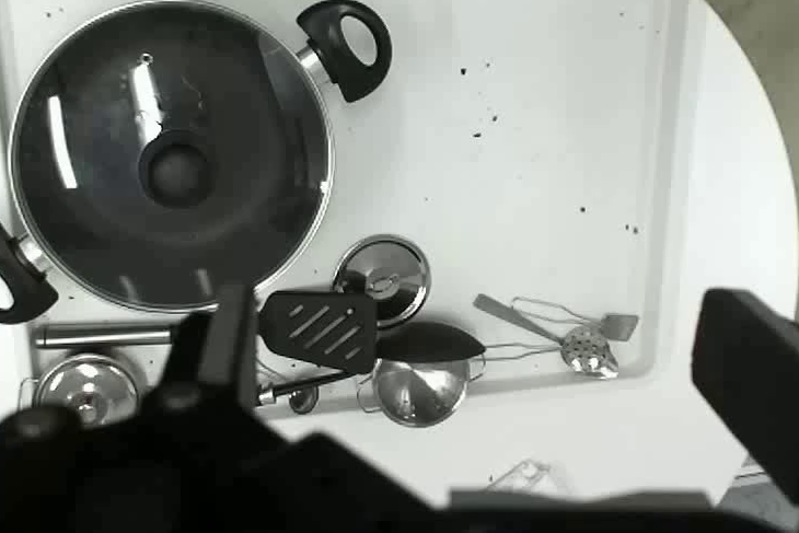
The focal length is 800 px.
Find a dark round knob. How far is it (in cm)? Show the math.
Position in the image: (176, 166)
Edges: (174, 142), (181, 205)
Apparent size = sqrt((181 - 174)**2 + (205 - 142)**2) = 63 px
True size ~ 5.4 cm
Depth = focal length * true size / apparent size = 800 * 5.4 / 63 = 68.6 cm
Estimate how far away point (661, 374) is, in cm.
87.3
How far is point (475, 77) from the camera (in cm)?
75.8
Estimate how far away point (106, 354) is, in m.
0.760
